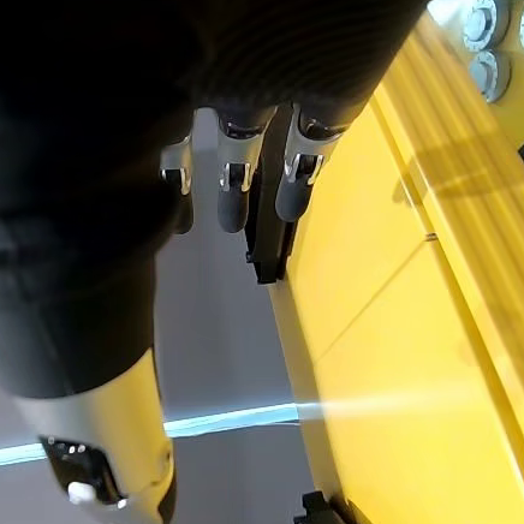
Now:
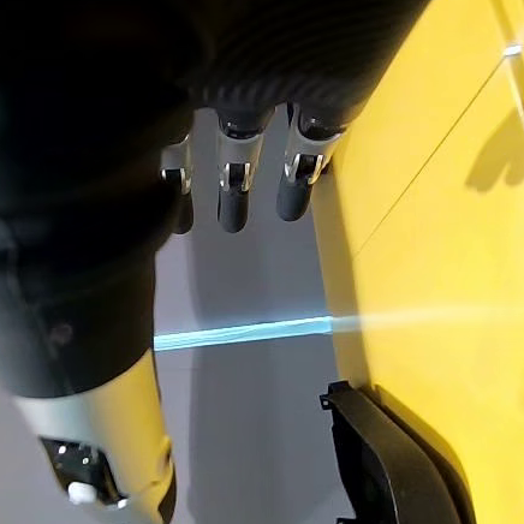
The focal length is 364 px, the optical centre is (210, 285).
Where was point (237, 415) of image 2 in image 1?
[206, 519]
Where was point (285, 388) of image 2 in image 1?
[256, 485]
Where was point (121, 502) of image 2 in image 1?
on the gripper
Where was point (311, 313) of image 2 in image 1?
[278, 400]
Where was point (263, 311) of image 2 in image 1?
[231, 399]
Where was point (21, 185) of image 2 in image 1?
on the gripper
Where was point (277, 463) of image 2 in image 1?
out of view
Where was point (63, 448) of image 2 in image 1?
on the gripper
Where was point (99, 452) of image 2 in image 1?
on the gripper
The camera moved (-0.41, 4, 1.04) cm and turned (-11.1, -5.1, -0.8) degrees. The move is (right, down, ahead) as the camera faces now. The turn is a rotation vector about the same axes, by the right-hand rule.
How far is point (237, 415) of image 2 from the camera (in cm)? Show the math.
Match in image 1: (206, 519)
Lens distortion: small
Corrected for the turn = (206, 519) rotated by (11.1, 5.1, 0.8) degrees = (235, 430)
Disparity in y = 430 − 415 = 15 px
Pixels from centre = 430 − 285 = 145 px
Depth = (focal length × move down − pixels from centre × move ahead) / disparity = (364 × 4 − 145 × 1.04) / 15 = (1456 − 150.8) / 15 = 1305.2 / 15 = 87.0 cm
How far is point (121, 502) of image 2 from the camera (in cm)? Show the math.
Match in image 1: it moves with the camera, so can't triangulate
Estimated depth ≈ 9.4 cm
